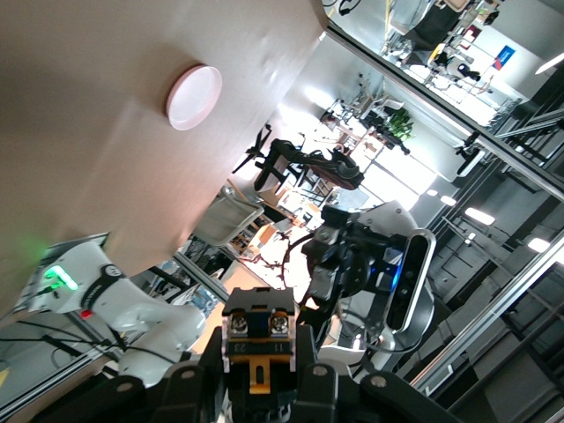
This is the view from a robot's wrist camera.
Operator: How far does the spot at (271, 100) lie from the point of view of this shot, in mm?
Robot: 1354mm
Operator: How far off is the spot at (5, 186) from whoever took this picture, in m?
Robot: 0.598m
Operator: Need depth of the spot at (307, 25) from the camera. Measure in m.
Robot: 1.161m
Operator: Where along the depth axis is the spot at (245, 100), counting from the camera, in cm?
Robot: 115.4cm
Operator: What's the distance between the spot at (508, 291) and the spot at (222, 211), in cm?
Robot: 150.9cm
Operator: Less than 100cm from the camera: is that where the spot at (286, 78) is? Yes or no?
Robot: no
